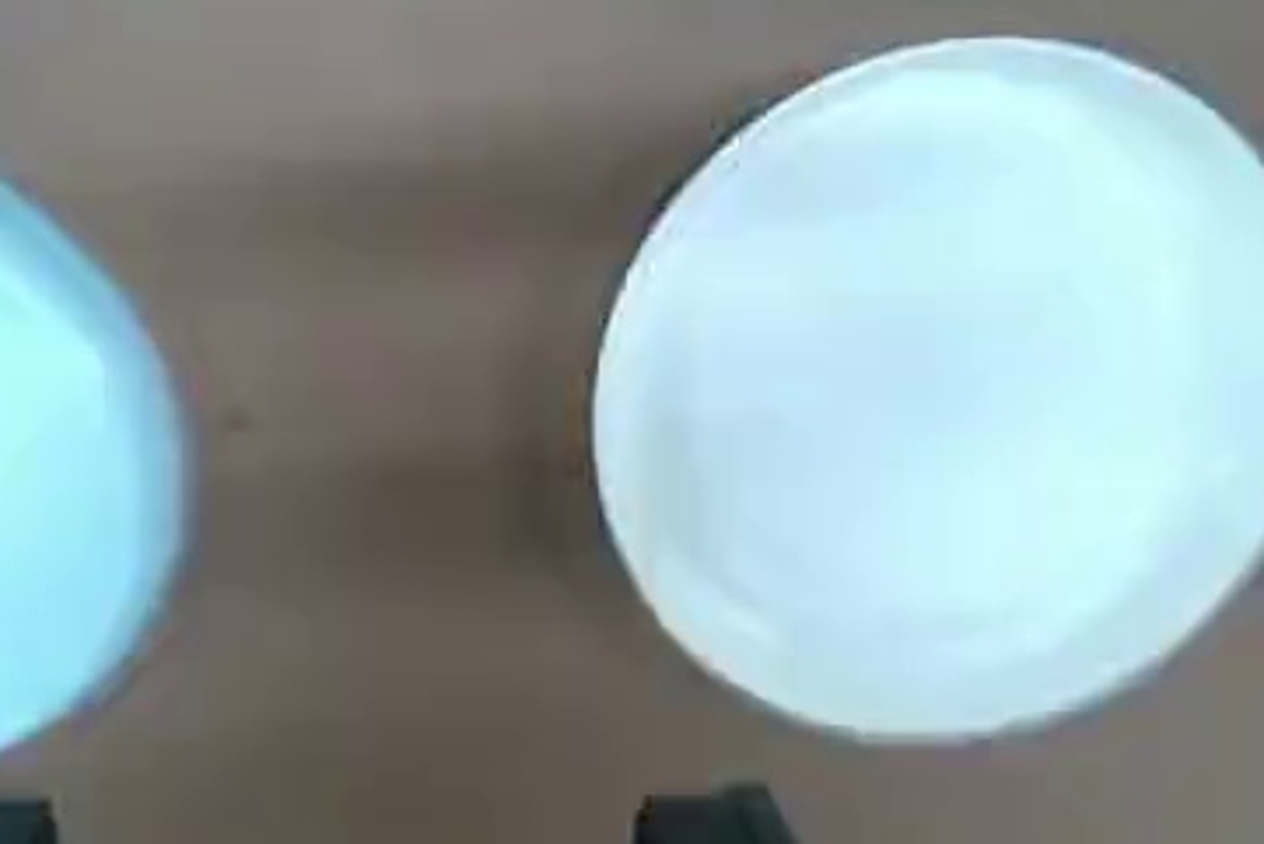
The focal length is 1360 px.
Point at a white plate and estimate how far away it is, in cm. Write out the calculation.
Pixel: (964, 376)
Opposite edges: (693, 654), (1223, 124)
Span in pixels = sqrt((1223 - 693)^2 + (654 - 124)^2) = 750 px
Physical span: about 18.8 cm
Distance = focal length * physical span / span in pixels = 1360 * 18.8 / 750 = 34.1 cm
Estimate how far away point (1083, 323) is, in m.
0.354
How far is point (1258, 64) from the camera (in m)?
0.341
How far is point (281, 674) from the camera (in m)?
0.387
